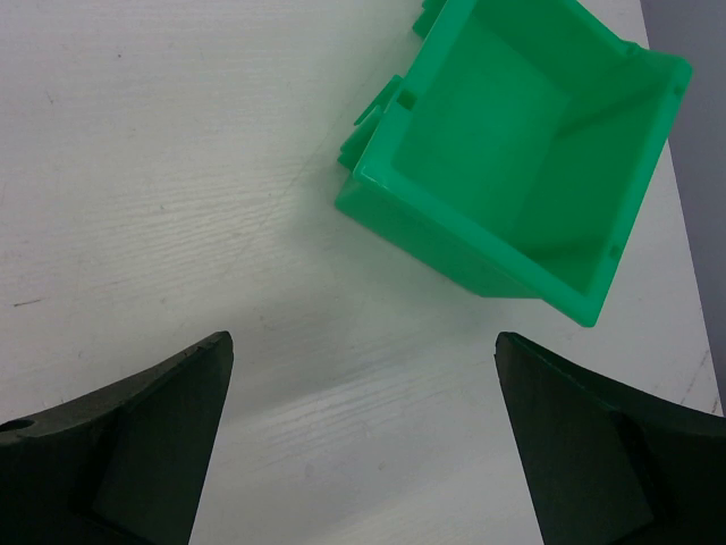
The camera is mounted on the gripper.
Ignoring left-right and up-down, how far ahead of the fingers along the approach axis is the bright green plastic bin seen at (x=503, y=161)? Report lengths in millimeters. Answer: Roughly 135 mm.
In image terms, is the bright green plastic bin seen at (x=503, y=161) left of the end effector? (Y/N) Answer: N
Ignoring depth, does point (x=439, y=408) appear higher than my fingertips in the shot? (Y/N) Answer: N.
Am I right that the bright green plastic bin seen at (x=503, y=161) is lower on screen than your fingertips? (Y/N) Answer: N.
